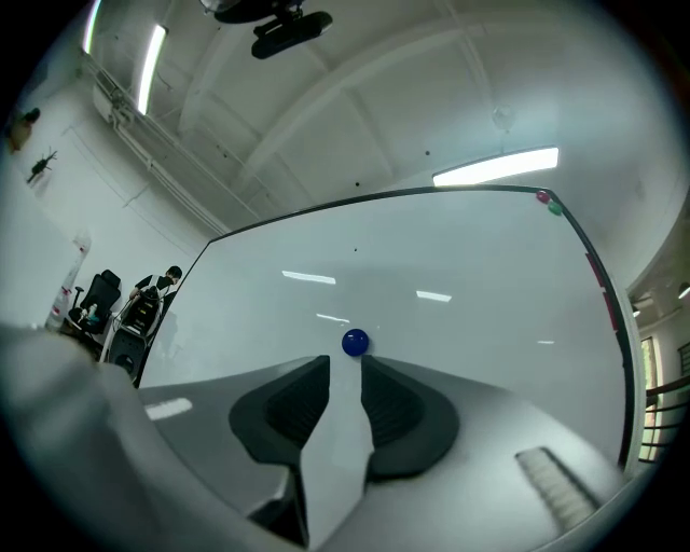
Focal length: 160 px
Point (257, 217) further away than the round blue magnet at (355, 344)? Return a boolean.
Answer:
True
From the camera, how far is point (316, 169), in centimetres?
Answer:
216.0 centimetres
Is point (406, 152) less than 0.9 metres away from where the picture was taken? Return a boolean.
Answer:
False
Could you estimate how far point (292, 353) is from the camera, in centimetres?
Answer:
18.6 centimetres
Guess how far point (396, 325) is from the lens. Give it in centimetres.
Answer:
16.3 centimetres
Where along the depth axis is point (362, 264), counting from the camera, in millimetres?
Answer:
227 millimetres
